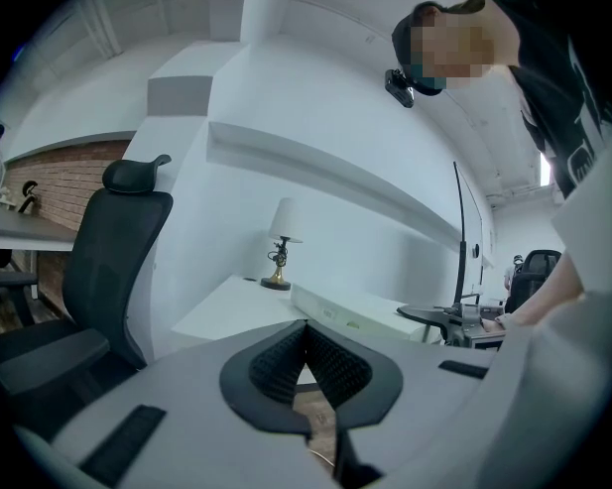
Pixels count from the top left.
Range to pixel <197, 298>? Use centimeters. 64.3 cm
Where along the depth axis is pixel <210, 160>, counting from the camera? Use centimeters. 69.9 cm
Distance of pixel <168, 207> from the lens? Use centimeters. 35.7 cm
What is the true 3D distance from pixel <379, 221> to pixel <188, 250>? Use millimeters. 1220 mm
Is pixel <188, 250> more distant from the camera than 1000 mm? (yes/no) no
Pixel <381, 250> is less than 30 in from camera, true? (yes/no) no
